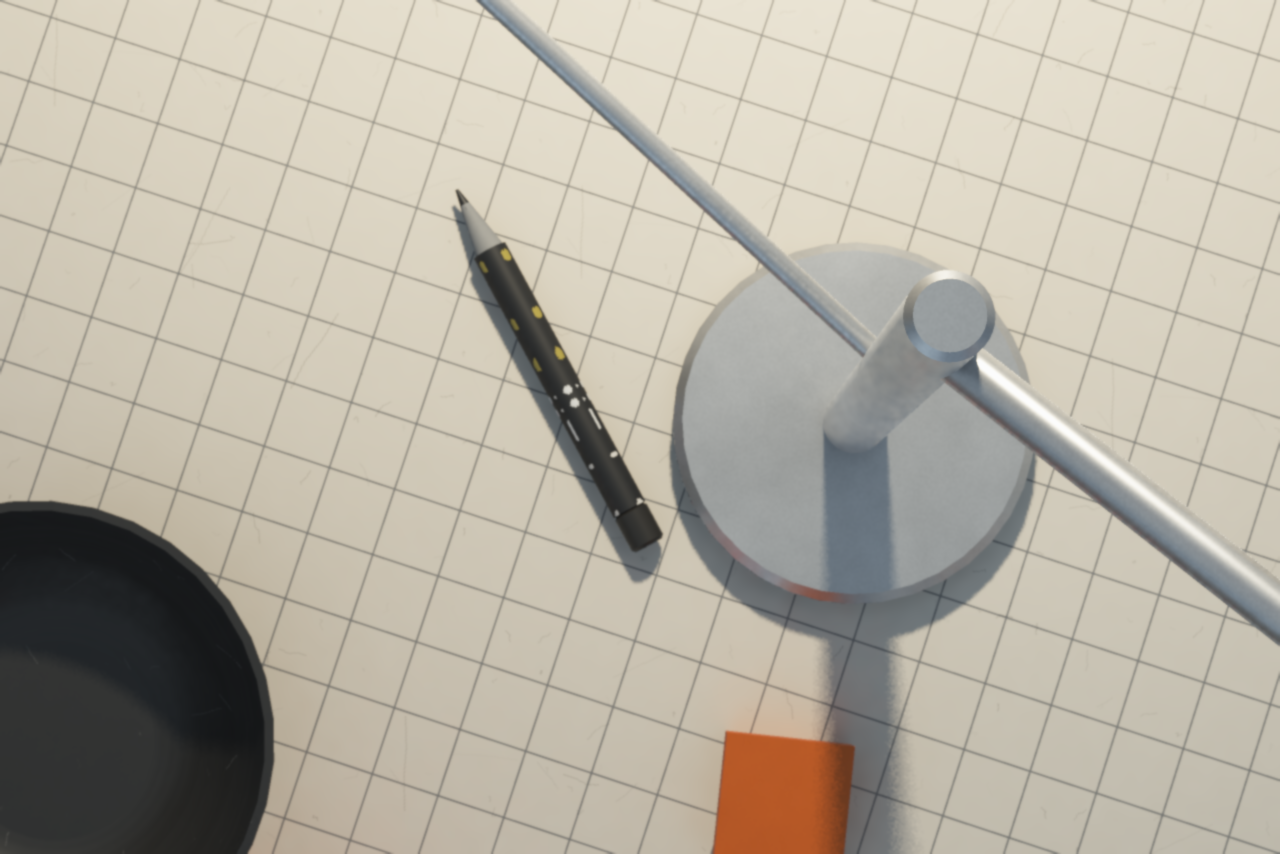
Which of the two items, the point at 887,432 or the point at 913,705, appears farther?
the point at 913,705

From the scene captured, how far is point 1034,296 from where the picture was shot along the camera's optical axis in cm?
100.3

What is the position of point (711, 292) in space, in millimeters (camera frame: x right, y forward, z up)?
(23, 1003, 43)

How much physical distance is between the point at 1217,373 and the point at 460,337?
243mm

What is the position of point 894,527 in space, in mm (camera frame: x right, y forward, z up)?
(80, 984, -32)

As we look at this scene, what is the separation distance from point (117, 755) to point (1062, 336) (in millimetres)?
329

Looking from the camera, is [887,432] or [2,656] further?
[2,656]

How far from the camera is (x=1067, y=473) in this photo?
70.2cm

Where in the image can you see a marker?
(560, 382)

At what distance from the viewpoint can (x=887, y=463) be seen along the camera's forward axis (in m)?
0.985

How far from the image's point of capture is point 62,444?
1.000 meters

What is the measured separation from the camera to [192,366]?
1002 mm

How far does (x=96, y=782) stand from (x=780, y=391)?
0.817 ft

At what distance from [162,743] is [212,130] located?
0.197 metres

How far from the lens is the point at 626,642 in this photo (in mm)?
995

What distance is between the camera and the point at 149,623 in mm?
985

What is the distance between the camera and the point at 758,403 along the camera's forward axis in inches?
38.84
